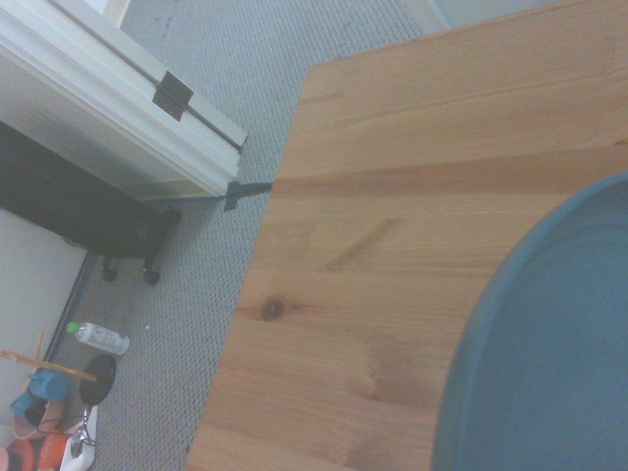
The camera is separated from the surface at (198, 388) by 149.8 cm.
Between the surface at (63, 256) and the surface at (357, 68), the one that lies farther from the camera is the surface at (63, 256).
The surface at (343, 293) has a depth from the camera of 46.4 cm.
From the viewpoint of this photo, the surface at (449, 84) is 49.3 cm away.
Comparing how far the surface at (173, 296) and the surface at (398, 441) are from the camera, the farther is the surface at (173, 296).
